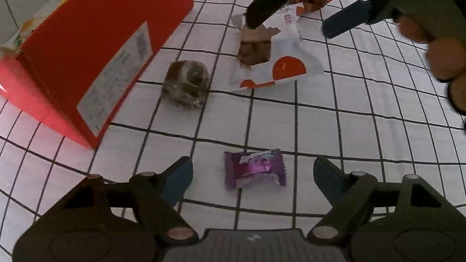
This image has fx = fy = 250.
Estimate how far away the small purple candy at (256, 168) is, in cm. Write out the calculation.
Physical size ≈ 4.0 cm
Edges: (225, 170), (284, 167)
Apparent size = √((284 − 225)² + (170 − 167)²) = 59 px
Distance from the camera = focal length × physical size ÷ apparent size = 250 × 4.0 ÷ 59 = 16.9 cm
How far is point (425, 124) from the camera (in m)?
0.210
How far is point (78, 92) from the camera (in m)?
0.124
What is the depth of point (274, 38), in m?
0.196
